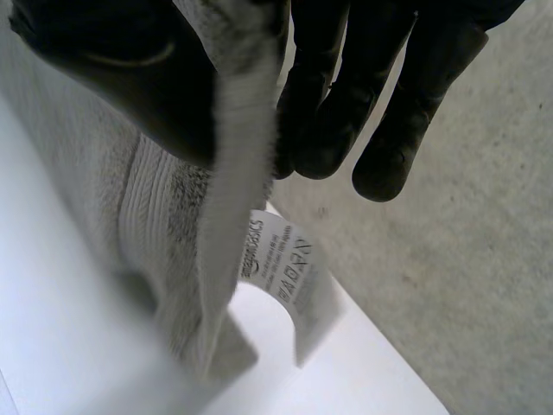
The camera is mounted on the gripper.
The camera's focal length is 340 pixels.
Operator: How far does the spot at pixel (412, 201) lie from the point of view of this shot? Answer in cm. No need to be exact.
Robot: 61 cm
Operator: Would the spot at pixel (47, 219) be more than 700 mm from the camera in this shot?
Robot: nope
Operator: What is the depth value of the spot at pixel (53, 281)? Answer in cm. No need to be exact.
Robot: 32 cm
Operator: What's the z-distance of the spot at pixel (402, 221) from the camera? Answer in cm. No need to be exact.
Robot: 62 cm
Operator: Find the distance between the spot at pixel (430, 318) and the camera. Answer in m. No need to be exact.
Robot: 0.60 m
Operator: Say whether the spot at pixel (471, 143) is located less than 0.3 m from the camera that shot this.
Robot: nope
